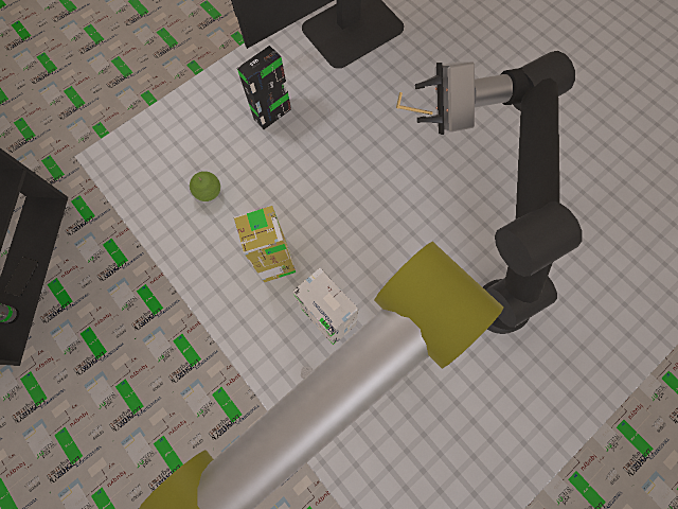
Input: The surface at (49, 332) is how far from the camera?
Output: About 1665 mm
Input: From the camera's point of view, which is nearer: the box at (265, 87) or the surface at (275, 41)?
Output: The box at (265, 87)
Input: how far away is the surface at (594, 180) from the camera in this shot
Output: About 989 mm
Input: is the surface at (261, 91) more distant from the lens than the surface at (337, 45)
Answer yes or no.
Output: No
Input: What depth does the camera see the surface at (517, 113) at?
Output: About 1045 mm
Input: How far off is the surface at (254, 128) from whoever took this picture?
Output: About 1045 mm
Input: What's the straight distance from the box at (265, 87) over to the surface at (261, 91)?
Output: About 12 mm
